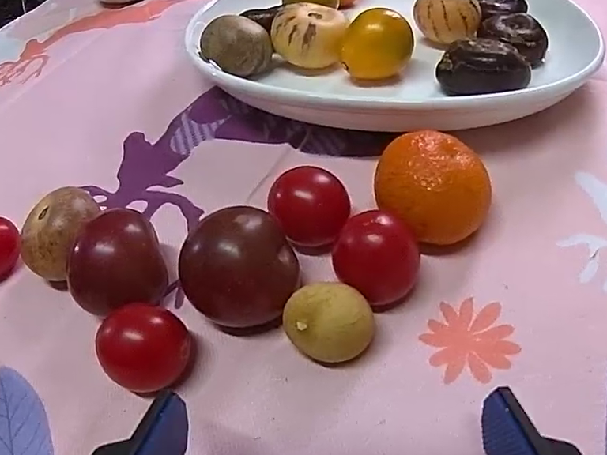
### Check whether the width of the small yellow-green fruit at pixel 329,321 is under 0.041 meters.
yes

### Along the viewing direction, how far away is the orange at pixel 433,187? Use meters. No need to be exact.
roughly 0.16 meters

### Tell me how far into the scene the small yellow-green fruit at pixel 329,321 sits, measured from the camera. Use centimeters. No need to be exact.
roughly 14 centimeters

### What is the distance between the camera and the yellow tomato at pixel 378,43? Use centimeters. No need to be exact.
roughly 23 centimeters

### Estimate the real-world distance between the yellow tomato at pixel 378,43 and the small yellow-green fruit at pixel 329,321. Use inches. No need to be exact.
roughly 6 inches

